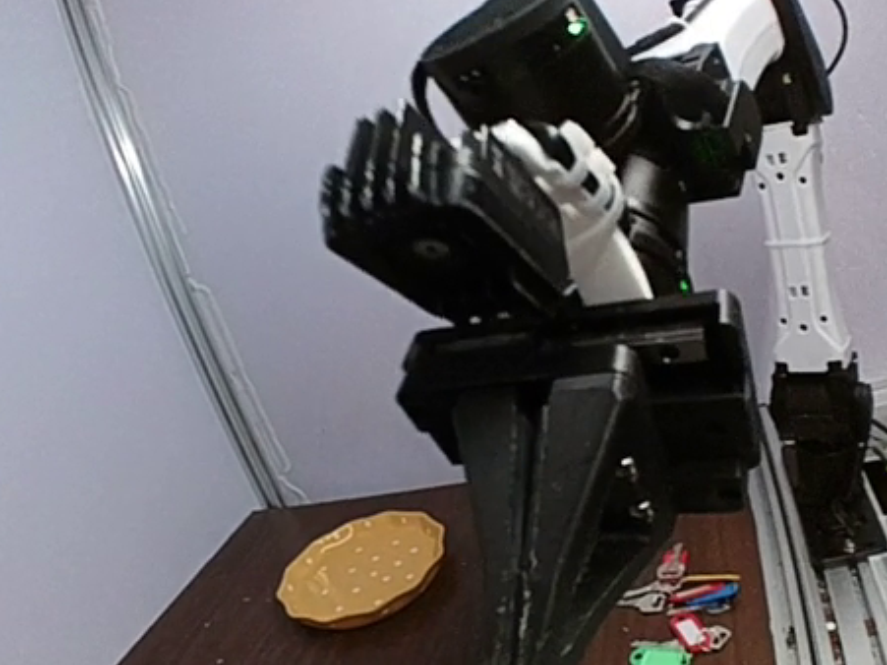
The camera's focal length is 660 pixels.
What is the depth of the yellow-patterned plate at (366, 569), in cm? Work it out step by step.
True size ≈ 19.3 cm
Edges: (289, 613), (442, 528)
Apparent size = √((442 − 289)² + (613 − 528)²) = 175 px
Distance = focal length × true size / apparent size = 660 × 19.3 / 175 = 72.8 cm
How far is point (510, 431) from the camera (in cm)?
16.4
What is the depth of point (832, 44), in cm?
53.3
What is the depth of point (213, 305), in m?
0.941
